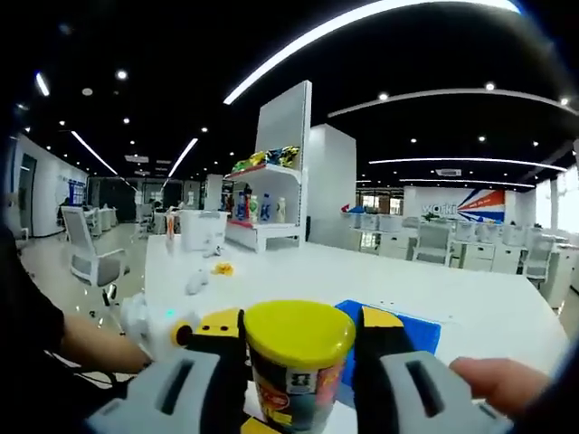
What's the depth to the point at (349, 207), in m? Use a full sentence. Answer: The point at (349, 207) lies at roughly 3.044 m from the camera.
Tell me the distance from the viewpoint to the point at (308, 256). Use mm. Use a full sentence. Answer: Looking through the camera, the point at (308, 256) is about 1074 mm away.
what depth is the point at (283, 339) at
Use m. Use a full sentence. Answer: From the viewpoint of this photo, the point at (283, 339) is 0.080 m away.
